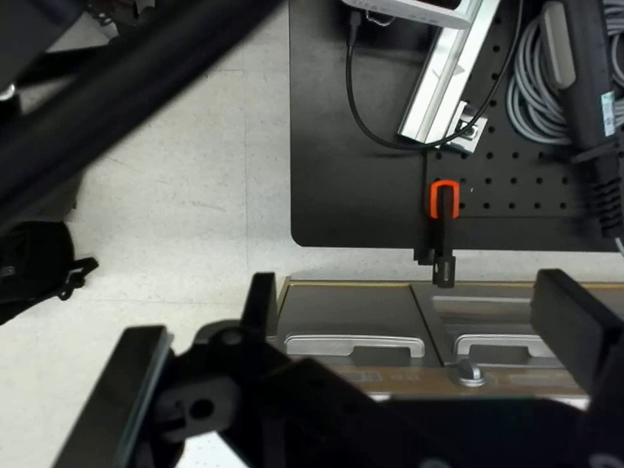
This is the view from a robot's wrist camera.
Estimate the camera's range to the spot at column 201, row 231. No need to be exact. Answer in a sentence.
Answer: Looking through the camera, the spot at column 201, row 231 is about 149 cm away.
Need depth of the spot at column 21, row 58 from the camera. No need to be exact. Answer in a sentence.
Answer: Along the camera's viewing axis, the spot at column 21, row 58 is 13 cm out.
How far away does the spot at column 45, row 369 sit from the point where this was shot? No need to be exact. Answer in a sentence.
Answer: The camera is separated from the spot at column 45, row 369 by 163 cm.
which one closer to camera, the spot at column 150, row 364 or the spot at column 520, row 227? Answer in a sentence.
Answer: Between the spot at column 520, row 227 and the spot at column 150, row 364, the nearer to the camera turns out to be the spot at column 150, row 364.
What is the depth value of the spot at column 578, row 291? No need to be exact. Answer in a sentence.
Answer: The image puts the spot at column 578, row 291 at a depth of 14 cm.
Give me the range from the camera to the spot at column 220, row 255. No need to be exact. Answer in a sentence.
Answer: Along the camera's viewing axis, the spot at column 220, row 255 is 150 cm out.
